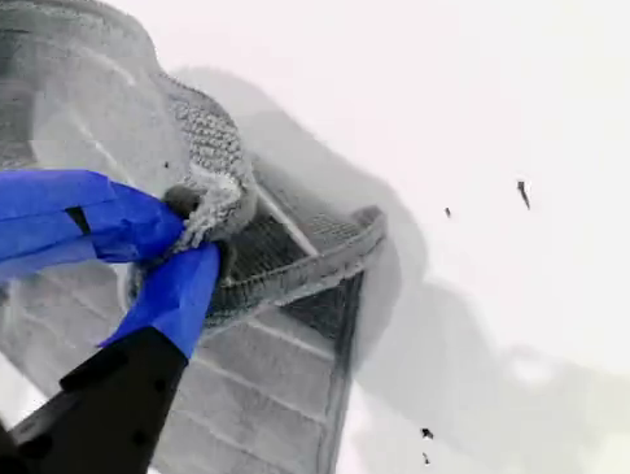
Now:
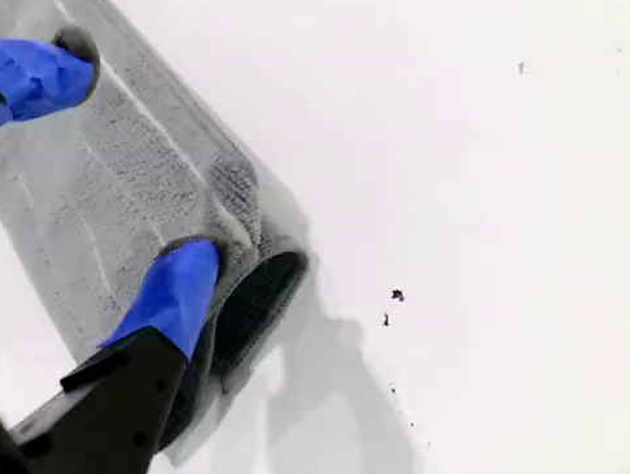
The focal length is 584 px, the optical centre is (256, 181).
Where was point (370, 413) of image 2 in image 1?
out of view
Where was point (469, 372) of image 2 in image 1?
out of view
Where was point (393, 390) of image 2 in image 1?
out of view
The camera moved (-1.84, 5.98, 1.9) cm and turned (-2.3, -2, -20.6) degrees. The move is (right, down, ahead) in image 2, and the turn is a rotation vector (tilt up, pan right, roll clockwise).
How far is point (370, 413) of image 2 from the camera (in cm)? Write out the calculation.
Match in image 1: out of view, so can't triangulate
Depth by eye ≈ 18.1 cm
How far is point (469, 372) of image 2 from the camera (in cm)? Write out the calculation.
Match in image 1: out of view, so can't triangulate
Depth by eye ≈ 16.7 cm
